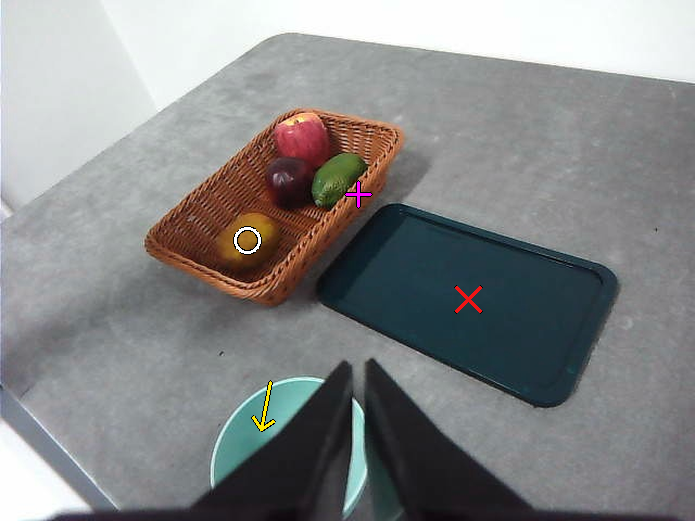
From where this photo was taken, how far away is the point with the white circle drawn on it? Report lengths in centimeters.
Roughly 52.6 cm
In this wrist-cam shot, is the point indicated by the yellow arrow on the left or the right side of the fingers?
Left
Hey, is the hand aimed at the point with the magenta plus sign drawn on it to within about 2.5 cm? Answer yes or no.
No
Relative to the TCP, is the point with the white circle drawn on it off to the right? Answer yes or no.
No
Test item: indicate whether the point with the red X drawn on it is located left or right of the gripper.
Right
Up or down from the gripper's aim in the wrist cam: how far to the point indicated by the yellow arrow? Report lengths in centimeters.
Down 20.1 cm
